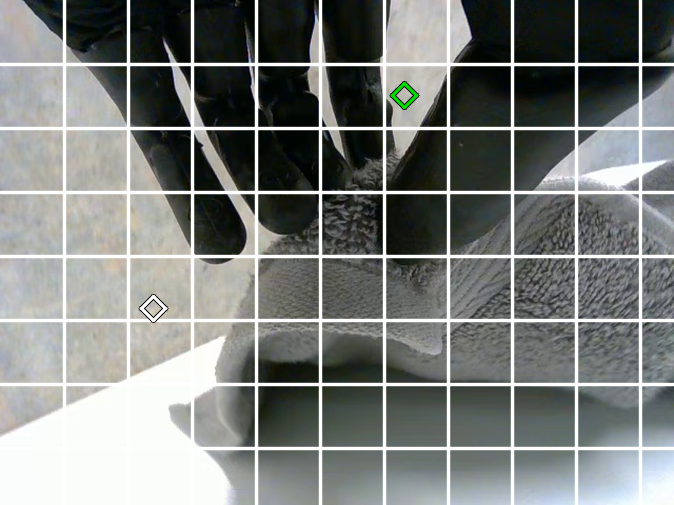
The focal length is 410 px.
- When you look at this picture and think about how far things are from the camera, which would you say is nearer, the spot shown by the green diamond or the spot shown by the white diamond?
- the spot shown by the white diamond
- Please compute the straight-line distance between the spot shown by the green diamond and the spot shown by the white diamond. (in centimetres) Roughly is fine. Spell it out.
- fifty-two centimetres
